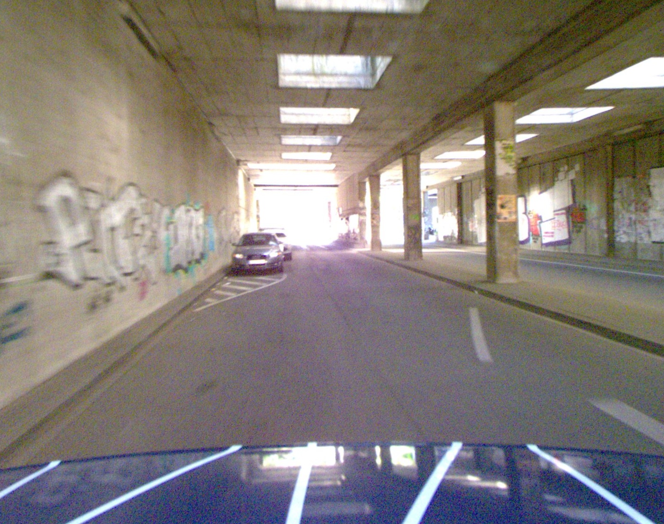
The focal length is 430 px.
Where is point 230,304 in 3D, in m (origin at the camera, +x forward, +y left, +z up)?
(9.51, 2.28, -0.91)

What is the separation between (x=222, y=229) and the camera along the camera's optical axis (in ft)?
53.0

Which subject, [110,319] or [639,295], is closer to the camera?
[110,319]

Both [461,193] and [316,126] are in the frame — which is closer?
[316,126]

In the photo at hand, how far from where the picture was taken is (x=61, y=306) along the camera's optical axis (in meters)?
4.56

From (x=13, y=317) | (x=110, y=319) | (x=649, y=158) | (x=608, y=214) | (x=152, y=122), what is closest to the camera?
(x=13, y=317)

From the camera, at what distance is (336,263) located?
60.4ft

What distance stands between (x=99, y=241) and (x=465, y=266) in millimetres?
13485

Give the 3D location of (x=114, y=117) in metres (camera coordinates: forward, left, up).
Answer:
(5.98, 3.21, 2.11)

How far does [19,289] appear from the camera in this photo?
3827 mm

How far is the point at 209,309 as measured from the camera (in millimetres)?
8962

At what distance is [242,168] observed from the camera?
22.6m

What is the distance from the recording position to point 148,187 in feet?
24.3

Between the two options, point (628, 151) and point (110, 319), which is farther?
point (628, 151)

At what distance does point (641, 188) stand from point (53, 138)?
61.2 feet

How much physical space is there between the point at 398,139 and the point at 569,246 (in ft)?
34.2

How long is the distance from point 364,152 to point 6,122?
1621 centimetres

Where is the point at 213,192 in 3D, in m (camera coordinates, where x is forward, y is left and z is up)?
(14.28, 4.09, 2.38)

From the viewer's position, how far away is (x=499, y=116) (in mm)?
9499

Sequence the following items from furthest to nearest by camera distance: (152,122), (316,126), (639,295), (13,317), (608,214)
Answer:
(608,214), (316,126), (639,295), (152,122), (13,317)

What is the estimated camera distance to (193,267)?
11.0 metres

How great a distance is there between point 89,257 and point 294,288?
22.4 ft

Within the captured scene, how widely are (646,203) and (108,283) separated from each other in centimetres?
1795
